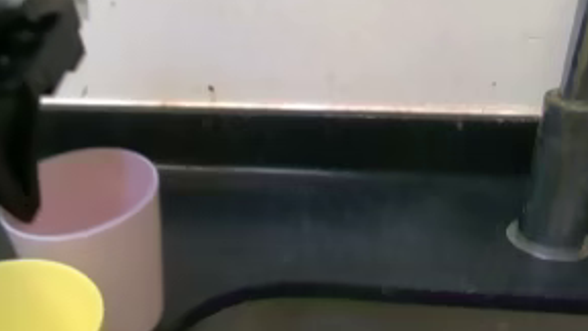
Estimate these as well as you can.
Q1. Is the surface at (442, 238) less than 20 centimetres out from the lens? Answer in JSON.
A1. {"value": false}

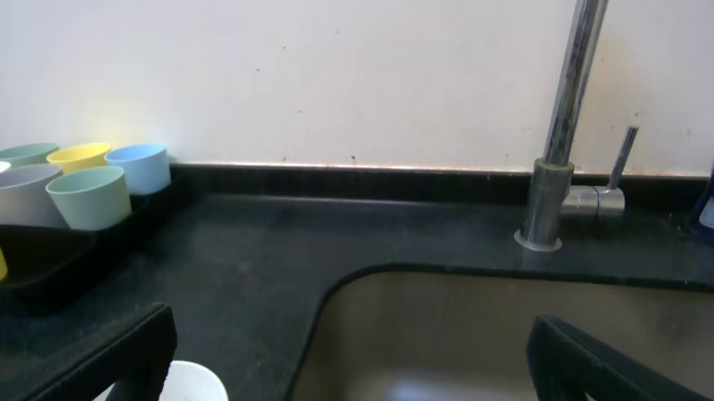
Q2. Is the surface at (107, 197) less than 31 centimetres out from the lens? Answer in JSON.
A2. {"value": false}

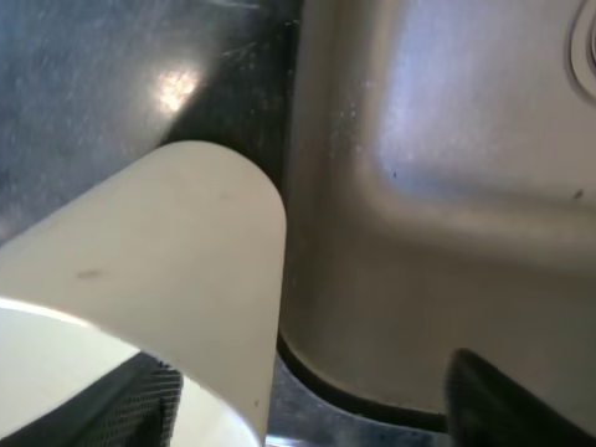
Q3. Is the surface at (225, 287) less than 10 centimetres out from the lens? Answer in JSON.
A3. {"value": true}

